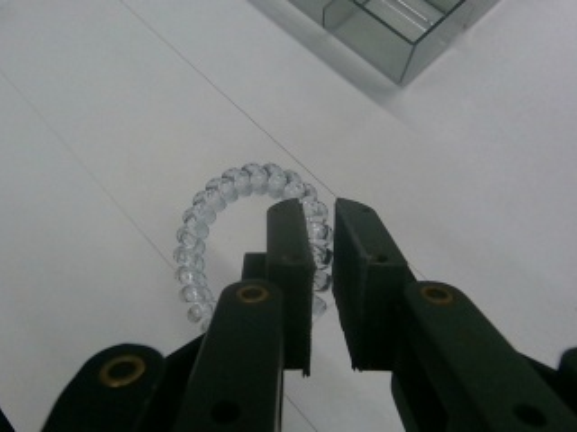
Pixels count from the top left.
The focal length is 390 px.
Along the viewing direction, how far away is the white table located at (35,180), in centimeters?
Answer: Roughly 23.1 centimeters.
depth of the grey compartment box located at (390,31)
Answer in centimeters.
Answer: Roughly 20.1 centimeters.
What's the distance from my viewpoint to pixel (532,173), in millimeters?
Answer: Roughly 223 millimeters.
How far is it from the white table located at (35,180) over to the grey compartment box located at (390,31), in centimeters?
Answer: Roughly 22.0 centimeters.
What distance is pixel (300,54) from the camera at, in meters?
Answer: Roughly 0.250 meters.
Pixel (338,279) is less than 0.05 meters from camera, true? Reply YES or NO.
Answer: NO.
